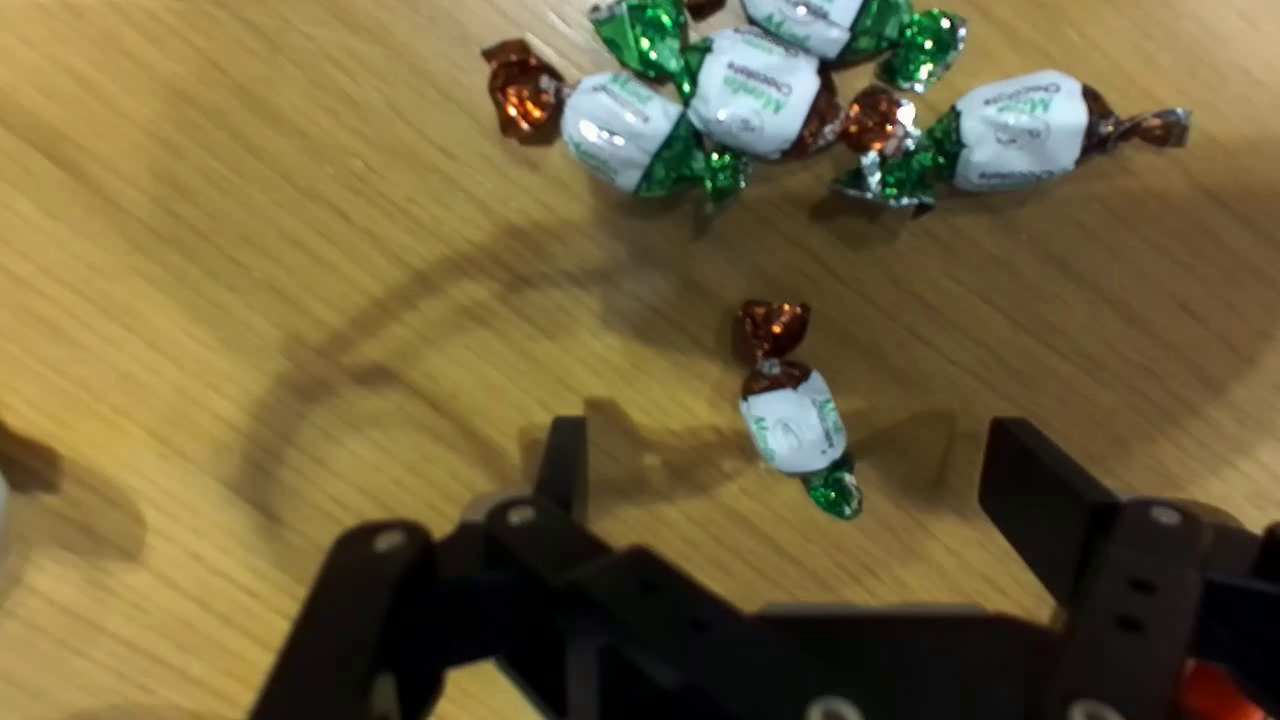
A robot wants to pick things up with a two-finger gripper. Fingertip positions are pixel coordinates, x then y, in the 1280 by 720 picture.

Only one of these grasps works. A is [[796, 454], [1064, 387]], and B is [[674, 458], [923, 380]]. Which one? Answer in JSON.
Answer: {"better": "B", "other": "finger_hits_object"}

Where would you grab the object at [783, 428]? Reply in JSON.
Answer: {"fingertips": [[709, 451], [883, 386]]}

